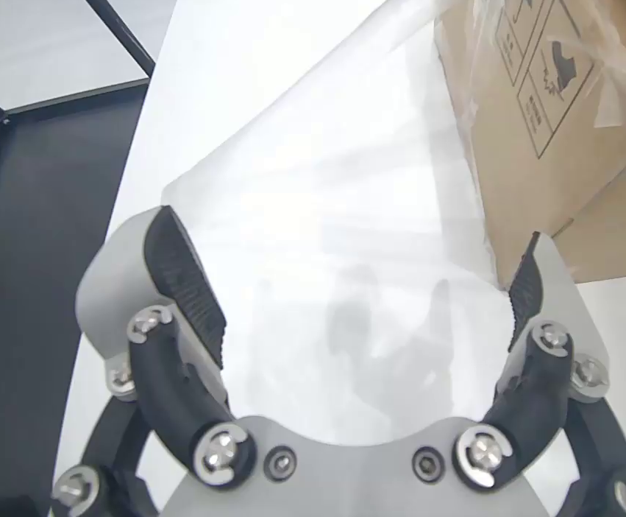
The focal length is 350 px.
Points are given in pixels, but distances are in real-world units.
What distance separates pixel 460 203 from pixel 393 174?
0.053 meters

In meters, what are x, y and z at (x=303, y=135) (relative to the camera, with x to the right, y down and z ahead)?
(-0.008, -0.102, 0.285)

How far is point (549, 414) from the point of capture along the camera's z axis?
6.7 cm

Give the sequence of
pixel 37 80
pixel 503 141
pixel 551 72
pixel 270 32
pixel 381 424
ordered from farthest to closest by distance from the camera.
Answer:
pixel 37 80 → pixel 270 32 → pixel 381 424 → pixel 503 141 → pixel 551 72

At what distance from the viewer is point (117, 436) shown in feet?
0.284

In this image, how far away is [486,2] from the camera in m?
0.148

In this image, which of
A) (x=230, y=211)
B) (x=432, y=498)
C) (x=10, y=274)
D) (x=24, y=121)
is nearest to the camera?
(x=432, y=498)

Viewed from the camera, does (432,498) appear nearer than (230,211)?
Yes

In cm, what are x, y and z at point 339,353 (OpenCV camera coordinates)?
(1.7, 5.9, 22.5)

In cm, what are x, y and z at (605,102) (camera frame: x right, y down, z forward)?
(7.8, -4.1, 8.0)

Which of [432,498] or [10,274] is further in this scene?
[10,274]

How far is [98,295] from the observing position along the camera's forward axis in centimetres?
9.6

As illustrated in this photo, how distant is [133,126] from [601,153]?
0.720 meters

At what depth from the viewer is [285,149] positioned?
285 millimetres

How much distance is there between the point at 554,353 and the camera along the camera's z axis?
0.077 meters

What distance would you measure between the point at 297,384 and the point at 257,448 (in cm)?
16.5

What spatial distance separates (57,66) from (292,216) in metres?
1.693

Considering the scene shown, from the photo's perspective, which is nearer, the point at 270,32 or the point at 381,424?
the point at 381,424

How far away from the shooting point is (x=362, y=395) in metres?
0.215

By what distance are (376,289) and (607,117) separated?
165mm

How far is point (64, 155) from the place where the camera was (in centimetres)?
64.8

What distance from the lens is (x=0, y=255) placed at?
0.589 meters

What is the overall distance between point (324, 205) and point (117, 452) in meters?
0.200
